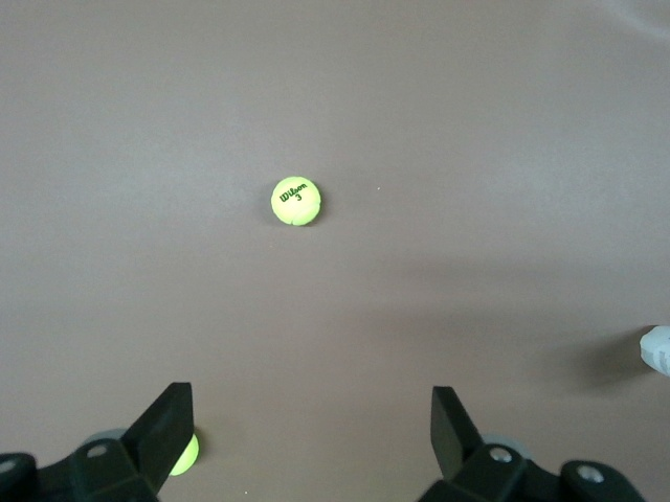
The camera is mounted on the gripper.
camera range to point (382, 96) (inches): 23.4
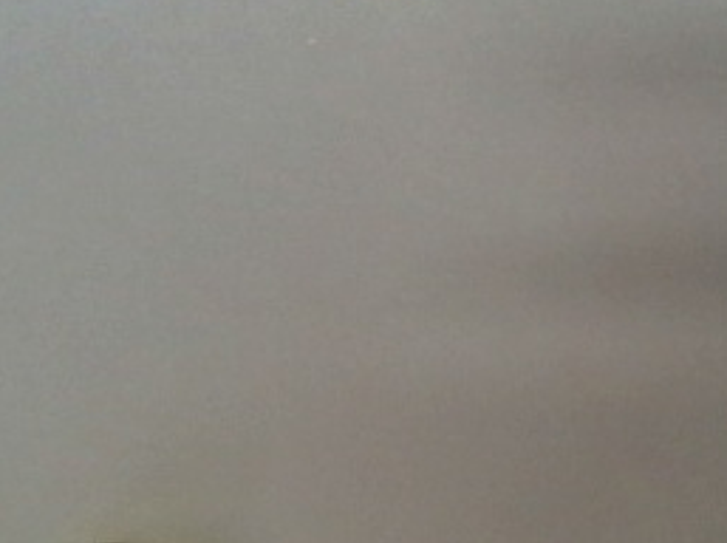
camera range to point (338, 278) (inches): 23.5
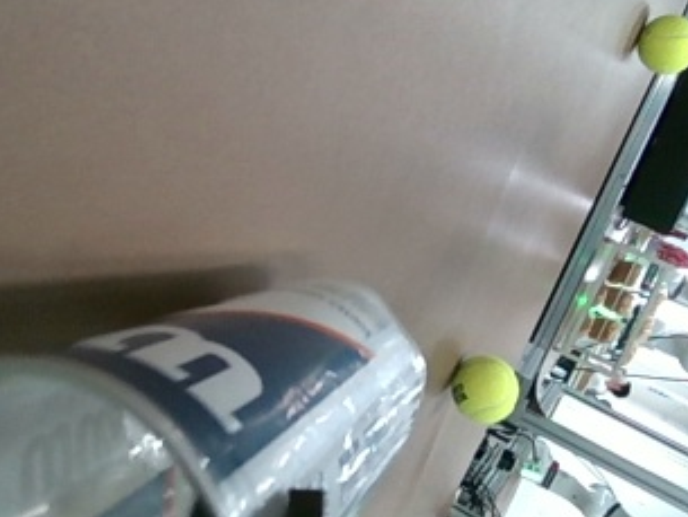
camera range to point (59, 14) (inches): 6.6
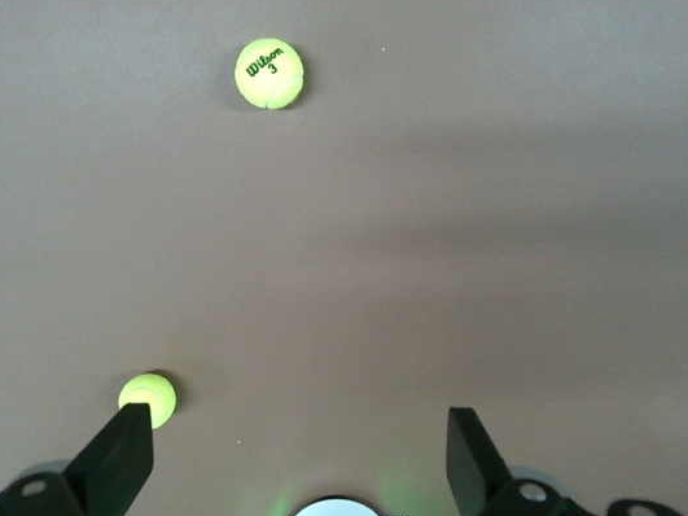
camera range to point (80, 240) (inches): 22.9
